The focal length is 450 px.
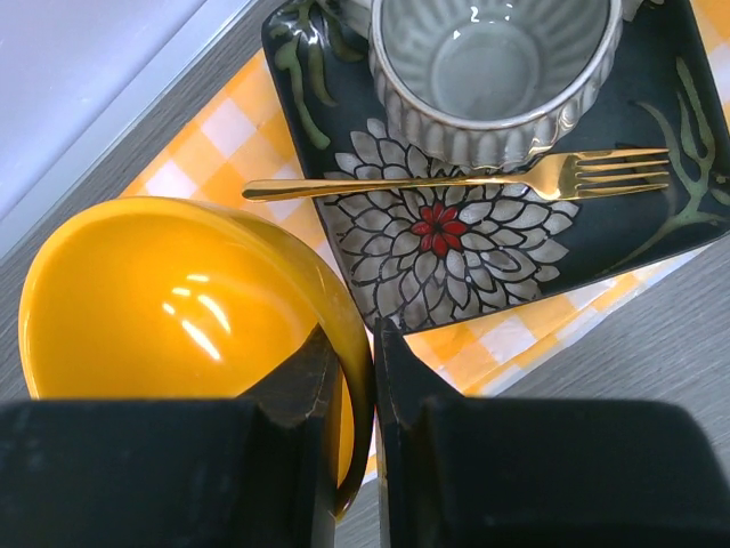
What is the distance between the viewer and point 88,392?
145mm

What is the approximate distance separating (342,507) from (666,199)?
204 mm

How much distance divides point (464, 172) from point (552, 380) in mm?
129

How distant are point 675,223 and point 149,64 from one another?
0.33 meters

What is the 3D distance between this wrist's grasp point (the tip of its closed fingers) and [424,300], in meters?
0.10

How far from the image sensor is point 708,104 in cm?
20.3

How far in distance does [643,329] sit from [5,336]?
445 mm

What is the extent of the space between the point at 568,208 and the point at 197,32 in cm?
25.2

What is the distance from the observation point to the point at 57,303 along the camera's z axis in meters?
0.13

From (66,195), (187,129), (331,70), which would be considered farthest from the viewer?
(66,195)

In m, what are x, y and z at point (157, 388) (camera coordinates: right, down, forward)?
(-0.074, 0.041, 0.157)

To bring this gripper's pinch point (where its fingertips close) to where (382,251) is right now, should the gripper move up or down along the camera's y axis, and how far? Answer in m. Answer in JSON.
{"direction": "up", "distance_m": 0.030}

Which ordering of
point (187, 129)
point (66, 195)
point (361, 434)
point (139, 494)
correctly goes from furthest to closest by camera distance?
point (66, 195) > point (187, 129) > point (361, 434) > point (139, 494)

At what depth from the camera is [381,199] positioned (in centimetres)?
24.8

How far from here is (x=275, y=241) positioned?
0.12 m

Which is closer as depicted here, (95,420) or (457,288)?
(95,420)

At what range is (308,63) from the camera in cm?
24.0

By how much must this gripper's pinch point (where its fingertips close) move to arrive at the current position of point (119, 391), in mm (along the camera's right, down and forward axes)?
(-82, 22, 2)

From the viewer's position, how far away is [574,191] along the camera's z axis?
226 millimetres

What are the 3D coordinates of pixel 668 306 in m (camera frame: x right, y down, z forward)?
(0.164, 0.018, 0.240)

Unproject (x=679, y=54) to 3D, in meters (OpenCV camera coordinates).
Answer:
(0.144, -0.101, 0.203)

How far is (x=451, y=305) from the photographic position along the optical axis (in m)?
0.24

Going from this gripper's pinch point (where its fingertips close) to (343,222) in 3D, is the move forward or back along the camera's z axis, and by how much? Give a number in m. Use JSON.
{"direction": "forward", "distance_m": 0.098}

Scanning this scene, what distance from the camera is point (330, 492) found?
0.286ft

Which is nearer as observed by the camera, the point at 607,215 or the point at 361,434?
the point at 361,434

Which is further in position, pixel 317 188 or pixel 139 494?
pixel 317 188

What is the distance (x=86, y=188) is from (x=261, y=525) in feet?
1.12
